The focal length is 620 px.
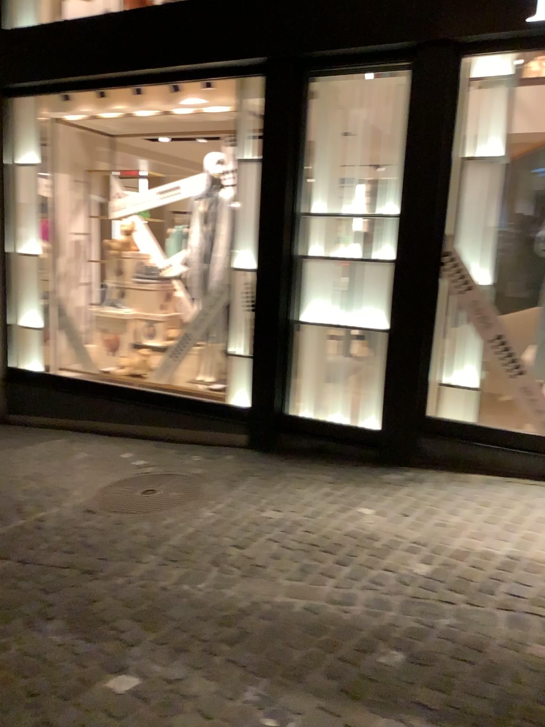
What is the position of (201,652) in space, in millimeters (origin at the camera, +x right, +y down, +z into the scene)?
(-251, 1028, 2217)

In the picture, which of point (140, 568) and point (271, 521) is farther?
point (271, 521)

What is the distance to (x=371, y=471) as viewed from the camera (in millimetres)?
4055

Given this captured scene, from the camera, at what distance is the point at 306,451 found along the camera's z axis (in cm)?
443

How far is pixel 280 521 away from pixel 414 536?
720mm

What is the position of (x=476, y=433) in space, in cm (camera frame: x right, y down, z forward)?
(132, 46, 403)

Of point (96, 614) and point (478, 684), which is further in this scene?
point (96, 614)

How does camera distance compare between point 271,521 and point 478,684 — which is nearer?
point 478,684

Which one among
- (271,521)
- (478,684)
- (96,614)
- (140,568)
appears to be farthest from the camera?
(271,521)

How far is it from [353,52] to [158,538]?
3.11 metres

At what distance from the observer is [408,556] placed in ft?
9.61

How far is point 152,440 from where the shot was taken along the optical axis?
195 inches

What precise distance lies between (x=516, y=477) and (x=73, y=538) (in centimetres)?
263

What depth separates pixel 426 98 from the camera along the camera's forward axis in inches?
150

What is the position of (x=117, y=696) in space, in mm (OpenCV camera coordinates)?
(-493, 1059, 1984)

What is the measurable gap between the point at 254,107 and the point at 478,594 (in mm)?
3355

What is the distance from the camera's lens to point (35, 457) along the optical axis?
15.3 ft

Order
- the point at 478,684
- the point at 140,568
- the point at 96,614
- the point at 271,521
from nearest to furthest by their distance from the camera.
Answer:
the point at 478,684, the point at 96,614, the point at 140,568, the point at 271,521

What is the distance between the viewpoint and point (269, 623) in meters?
2.41

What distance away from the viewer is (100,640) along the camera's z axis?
229 centimetres

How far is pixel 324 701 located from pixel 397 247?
2.79 metres

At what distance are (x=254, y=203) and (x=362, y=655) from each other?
122 inches

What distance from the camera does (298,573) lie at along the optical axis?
9.25ft
